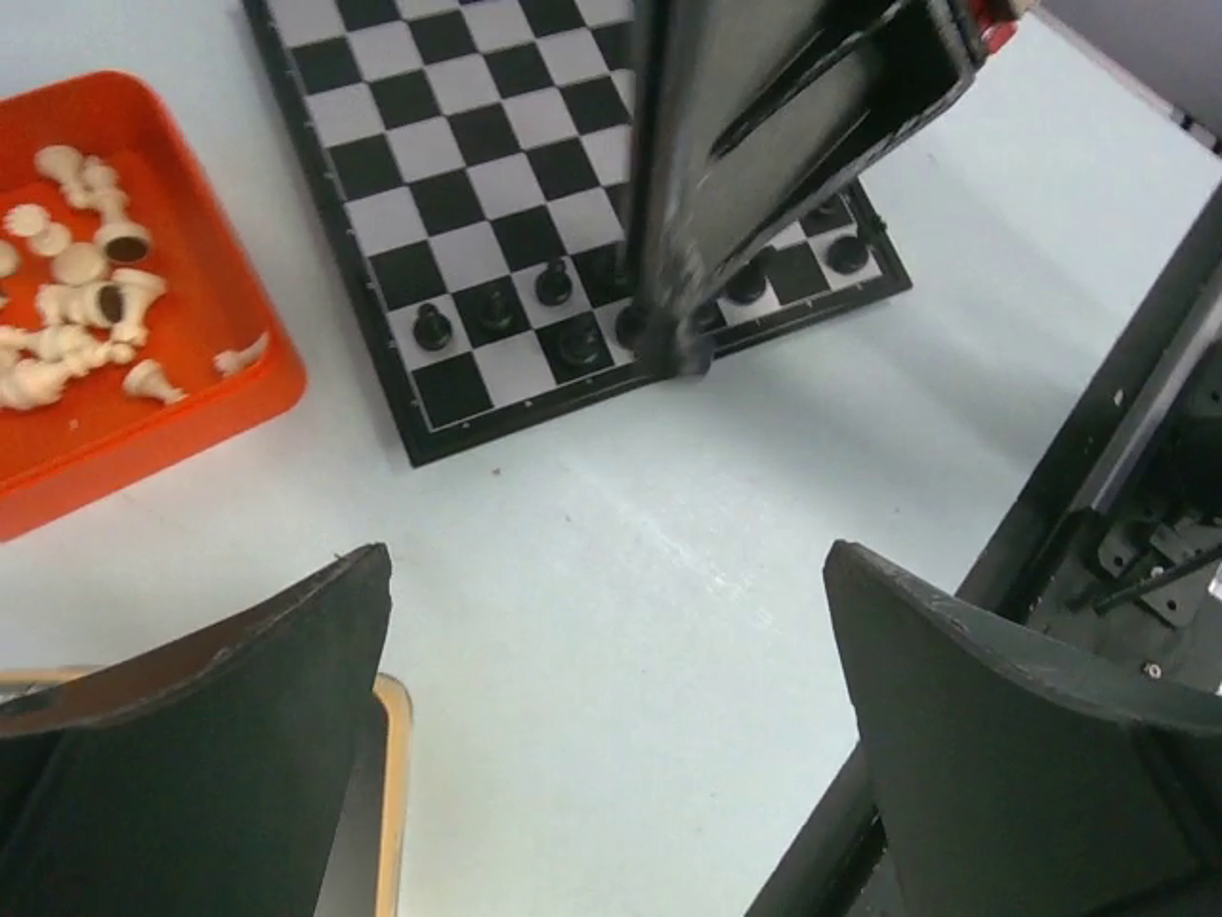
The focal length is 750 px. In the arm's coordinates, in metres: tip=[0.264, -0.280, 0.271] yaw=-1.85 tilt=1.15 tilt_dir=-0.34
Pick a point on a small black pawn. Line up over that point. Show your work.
Small black pawn: pixel (554, 287)
Spot straight below the gripper: (549, 625)
Error right in the picture ≈ -0.003 m
Error up in the picture ≈ 0.181 m
Picture right, in the arm's axes = (cos(yaw), sin(yaw)) = (cos(-1.85), sin(-1.85)) = (-0.276, -0.961)
Picture up, in the arm's axes = (-sin(yaw), cos(yaw)) = (0.961, -0.276)
Move = error right × picture right + error up × picture up = -0.003 × (-0.276, -0.961) + 0.181 × (0.961, -0.276) = (0.175, -0.047) m
New position = tip + move = (0.264, -0.280) + (0.175, -0.047) = (0.439, -0.327) m
Length of the move = √(0.175² + (-0.047)²) = 0.181 m
Lined up before the move (within 0.02 m)? 0.181 ≥ 0.02, so no
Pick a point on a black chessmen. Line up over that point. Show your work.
Black chessmen: pixel (846, 253)
Spot straight below the gripper: (549, 625)
Error right in the picture ≈ 0.170 m
Error up in the picture ≈ 0.216 m
Picture right, in the arm's axes = (cos(yaw), sin(yaw)) = (cos(-1.85), sin(-1.85)) = (-0.276, -0.961)
Picture up, in the arm's axes = (-sin(yaw), cos(yaw)) = (0.961, -0.276)
Move = error right × picture right + error up × picture up = 0.170 × (-0.276, -0.961) + 0.216 × (0.961, -0.276) = (0.161, -0.223) m
New position = tip + move = (0.264, -0.280) + (0.161, -0.223) = (0.425, -0.503) m
Length of the move = √(0.161² + (-0.223)²) = 0.275 m
Lined up before the move (within 0.02 m)? 0.275 ≥ 0.02, so no
